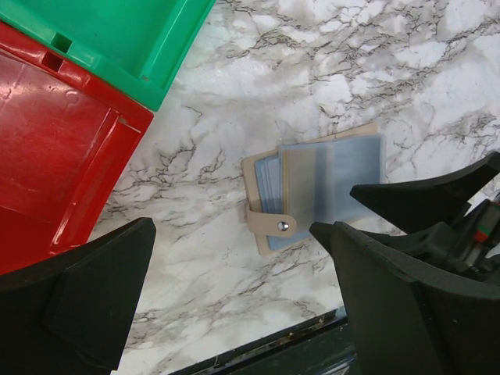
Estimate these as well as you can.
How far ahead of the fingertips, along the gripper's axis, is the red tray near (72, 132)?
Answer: 9.1 cm in the pointing direction.
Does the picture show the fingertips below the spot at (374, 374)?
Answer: No.
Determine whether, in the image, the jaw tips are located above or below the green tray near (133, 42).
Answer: In the image, the jaw tips are below the green tray near (133, 42).
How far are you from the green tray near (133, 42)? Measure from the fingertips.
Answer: 16.6 cm in a straight line.
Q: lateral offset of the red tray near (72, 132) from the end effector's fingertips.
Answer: Something like 12.3 cm left.
